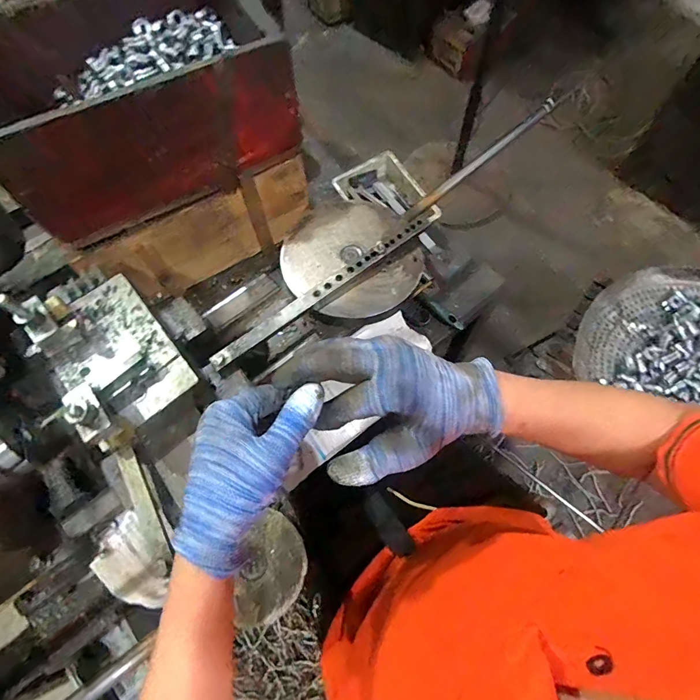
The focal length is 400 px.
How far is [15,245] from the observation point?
0.540 metres

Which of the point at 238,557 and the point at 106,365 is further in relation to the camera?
the point at 106,365

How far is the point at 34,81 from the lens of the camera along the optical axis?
0.551 m

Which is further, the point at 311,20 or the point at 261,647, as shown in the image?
the point at 311,20

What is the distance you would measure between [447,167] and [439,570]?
172.6cm

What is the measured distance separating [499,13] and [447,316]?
190.3 cm

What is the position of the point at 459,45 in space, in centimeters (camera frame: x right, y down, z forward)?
(54.5, -151.4, 201.3)

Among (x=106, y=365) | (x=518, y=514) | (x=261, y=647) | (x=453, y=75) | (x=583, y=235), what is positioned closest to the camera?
(x=106, y=365)

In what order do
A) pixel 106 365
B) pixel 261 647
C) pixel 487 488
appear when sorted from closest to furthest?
1. pixel 106 365
2. pixel 487 488
3. pixel 261 647

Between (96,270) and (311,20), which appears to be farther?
(311,20)

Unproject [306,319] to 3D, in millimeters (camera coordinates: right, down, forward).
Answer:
(-59, -42, 547)

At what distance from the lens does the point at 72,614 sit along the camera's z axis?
21.03 inches

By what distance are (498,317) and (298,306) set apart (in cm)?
99.6

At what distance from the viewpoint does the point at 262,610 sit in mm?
366

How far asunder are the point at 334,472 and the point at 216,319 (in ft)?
1.141

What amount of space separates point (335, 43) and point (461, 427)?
248.8 cm

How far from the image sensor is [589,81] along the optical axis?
1.676m

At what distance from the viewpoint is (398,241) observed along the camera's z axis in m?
0.538

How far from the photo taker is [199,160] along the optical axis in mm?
513

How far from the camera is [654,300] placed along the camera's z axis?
71.4 centimetres

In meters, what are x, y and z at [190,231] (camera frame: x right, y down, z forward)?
(-0.230, -0.172, 0.585)

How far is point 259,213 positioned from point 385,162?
10.88 inches

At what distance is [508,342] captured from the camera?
4.339 ft
